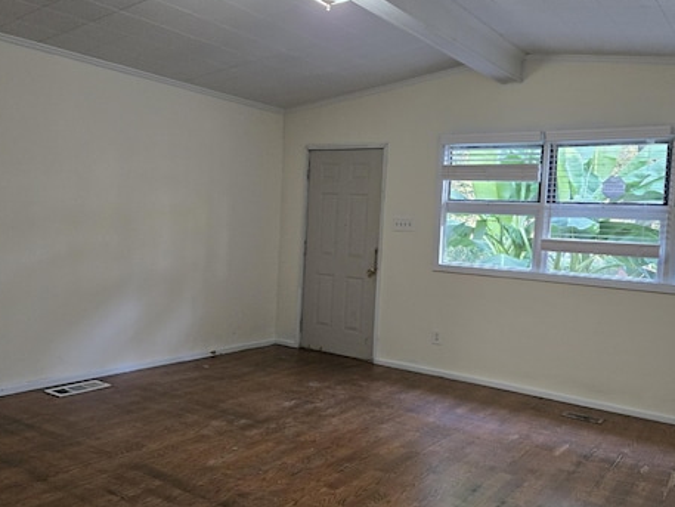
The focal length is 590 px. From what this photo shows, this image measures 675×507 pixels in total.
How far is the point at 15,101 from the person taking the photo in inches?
162

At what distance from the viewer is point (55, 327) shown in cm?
447

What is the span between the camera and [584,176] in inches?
173

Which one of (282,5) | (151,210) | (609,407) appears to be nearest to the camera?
(282,5)

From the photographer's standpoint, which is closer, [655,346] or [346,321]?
[655,346]

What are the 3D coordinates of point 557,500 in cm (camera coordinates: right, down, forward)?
(109, 121, 283)

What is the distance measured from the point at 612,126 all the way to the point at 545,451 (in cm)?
241

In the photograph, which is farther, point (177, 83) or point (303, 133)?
point (303, 133)

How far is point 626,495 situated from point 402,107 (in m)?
3.65

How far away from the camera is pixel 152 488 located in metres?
2.89

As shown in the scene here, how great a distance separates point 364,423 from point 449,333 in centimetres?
150

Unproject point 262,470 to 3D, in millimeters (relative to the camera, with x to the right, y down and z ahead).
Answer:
(-387, 1132, 3110)

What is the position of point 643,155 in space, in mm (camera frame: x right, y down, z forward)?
(2240, -714, 4152)

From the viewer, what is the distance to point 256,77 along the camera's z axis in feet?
16.5

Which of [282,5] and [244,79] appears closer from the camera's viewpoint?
[282,5]

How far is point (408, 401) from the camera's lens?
14.4 ft

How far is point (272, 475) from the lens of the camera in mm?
3059

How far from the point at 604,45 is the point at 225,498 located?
12.1ft

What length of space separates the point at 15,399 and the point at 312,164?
3296 millimetres

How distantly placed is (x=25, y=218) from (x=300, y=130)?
275 cm

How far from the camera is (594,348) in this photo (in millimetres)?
4324

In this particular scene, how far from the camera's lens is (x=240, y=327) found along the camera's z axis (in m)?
5.94

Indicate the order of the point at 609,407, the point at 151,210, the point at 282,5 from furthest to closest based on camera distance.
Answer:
the point at 151,210 > the point at 609,407 > the point at 282,5
